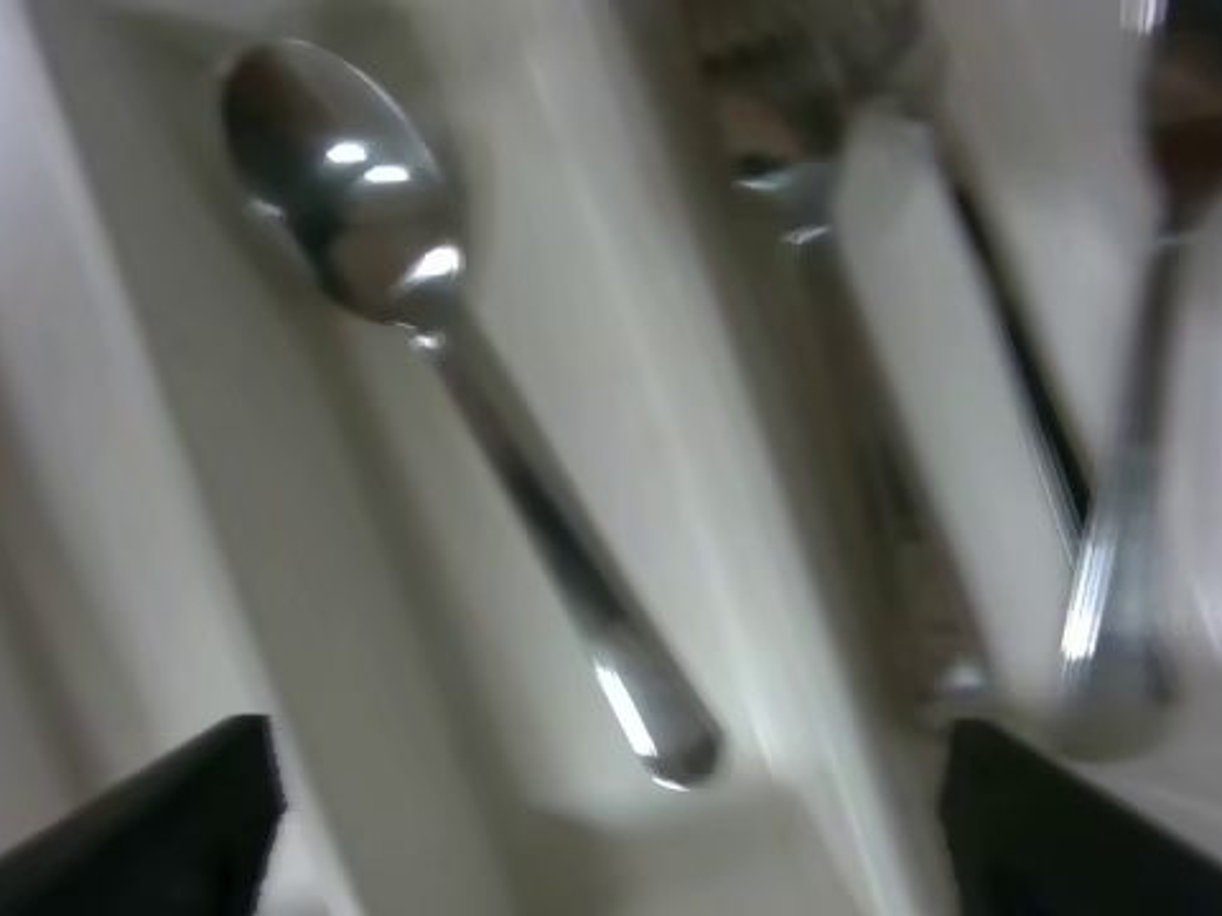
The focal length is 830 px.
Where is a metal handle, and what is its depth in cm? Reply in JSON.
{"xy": [663, 713], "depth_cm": 19.9}
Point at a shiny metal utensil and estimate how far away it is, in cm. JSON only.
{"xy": [329, 151], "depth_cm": 18.9}
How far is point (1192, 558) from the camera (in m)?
0.175
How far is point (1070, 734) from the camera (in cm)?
18.6
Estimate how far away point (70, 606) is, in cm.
21.1
